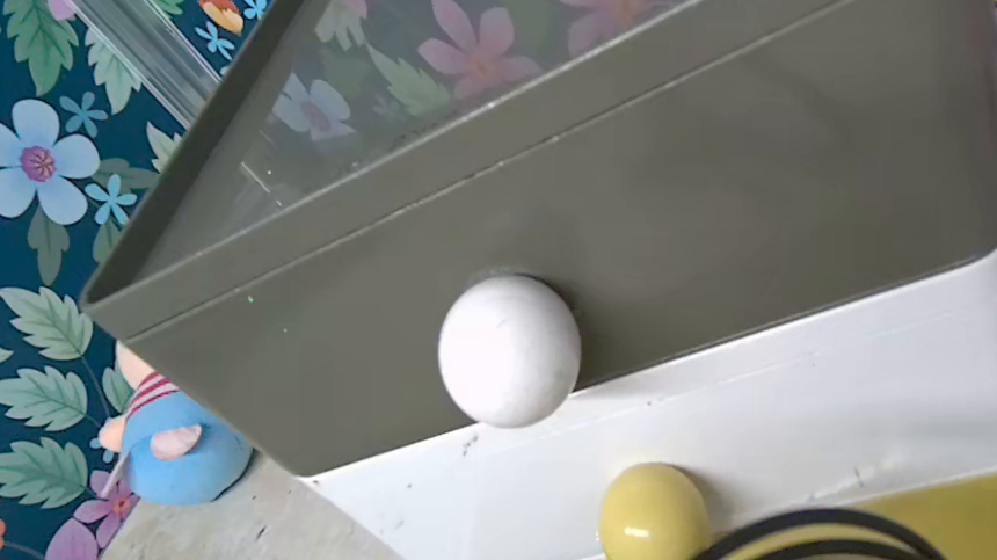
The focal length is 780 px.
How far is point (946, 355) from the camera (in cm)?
16.7
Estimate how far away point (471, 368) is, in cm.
14.8
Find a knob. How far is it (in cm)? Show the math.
Location: (510, 342)
Opposite edges: (438, 351), (580, 351)
Apparent size = 580 - 438 = 142 px
Physical size ≈ 2.7 cm
Distance from the camera = focal length × physical size / apparent size = 780 × 2.7 / 142 = 14.8 cm
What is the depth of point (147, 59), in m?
0.656
